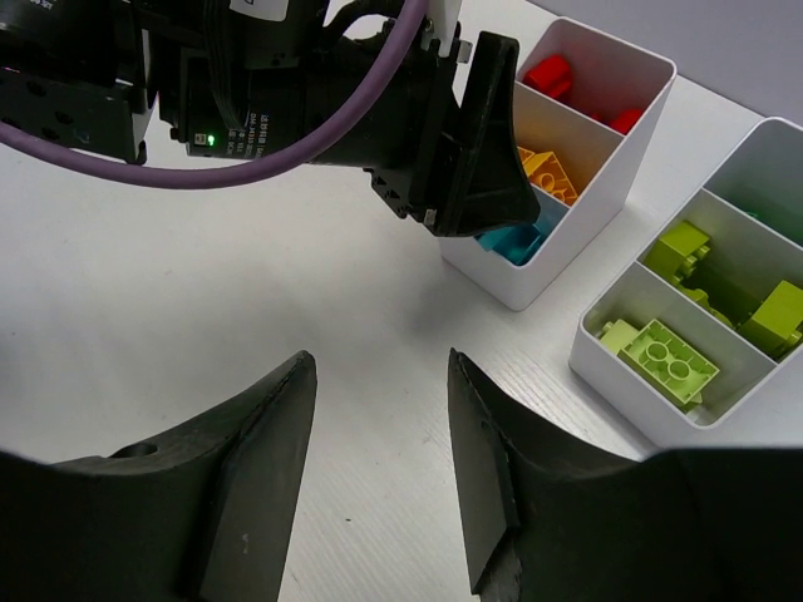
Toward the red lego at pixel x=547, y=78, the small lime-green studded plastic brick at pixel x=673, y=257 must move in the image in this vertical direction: up.
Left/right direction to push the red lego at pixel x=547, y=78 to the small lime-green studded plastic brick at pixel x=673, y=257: right.
